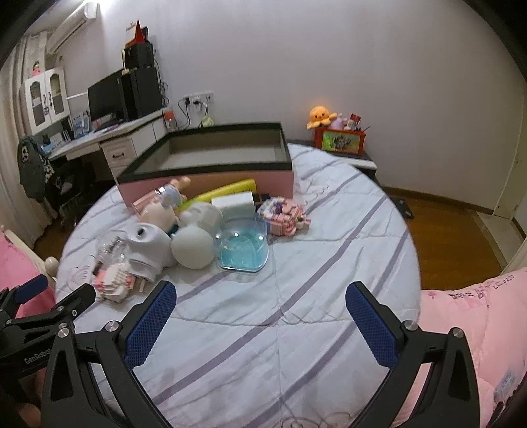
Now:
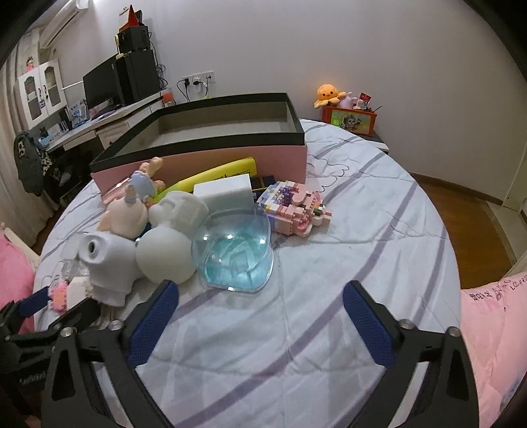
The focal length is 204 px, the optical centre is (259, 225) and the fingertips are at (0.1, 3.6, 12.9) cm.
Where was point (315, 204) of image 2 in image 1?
[298, 213]
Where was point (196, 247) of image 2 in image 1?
[215, 241]
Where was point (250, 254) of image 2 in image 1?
[252, 248]
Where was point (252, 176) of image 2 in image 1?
[253, 193]
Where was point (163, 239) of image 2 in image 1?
[193, 234]
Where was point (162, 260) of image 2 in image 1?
[192, 249]
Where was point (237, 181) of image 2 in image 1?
[243, 196]
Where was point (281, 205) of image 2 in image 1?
[274, 214]
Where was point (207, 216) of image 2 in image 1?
[222, 220]
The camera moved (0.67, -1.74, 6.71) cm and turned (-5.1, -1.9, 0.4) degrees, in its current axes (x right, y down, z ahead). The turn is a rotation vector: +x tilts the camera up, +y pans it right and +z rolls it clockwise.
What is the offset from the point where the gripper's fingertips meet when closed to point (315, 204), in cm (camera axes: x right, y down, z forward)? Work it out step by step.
Match in image 1: (298, 213)
Lens distortion: small
Corrected for the turn = (298, 213) rotated by (5.1, 1.9, -0.4) degrees = (305, 194)
Disparity in x = 305 - 315 = -10 px
Pixels from centre = 305 - 259 = 46 px
Depth = (focal length × move right - pixels from centre × move ahead) / disparity = (204 × 0.67 - 46 × 6.71) / (-10) = (136.68 - 308.66) / (-10) = -171.98 / (-10) = 17.2 cm
Right of the camera ≈ 4.8 cm
Down from the camera ≈ -1.9 cm
From the fingertips = (right, down, depth) - fingertips = (4.8, -1.9, 17.2) - (0.1, 3.6, 12.9) = (4.7, -5.5, 4.3) cm
Between the fingers? no
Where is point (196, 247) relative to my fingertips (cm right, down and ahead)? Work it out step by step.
Match in image 1: (215, 241)
Lens distortion: small
Corrected for the turn = (215, 241) rotated by (5.1, 1.9, -0.4) degrees = (222, 223)
Disparity in x = 222 - 196 = 26 px
Pixels from centre = 222 - 259 = -37 px
Depth = (focal length × move right - pixels from centre × move ahead) / disparity = (204 × 0.67 - (-37) × 6.71) / 26 = (136.68 - (-248.27)) / 26 = 384.95 / 26 = 14.8 cm
Right of the camera ≈ -4.8 cm
Down from the camera ≈ 1.7 cm
From the fingertips = (right, down, depth) - fingertips = (-4.8, 1.7, 14.8) - (0.1, 3.6, 12.9) = (-4.9, -1.9, 1.9) cm
Between the fingers? no
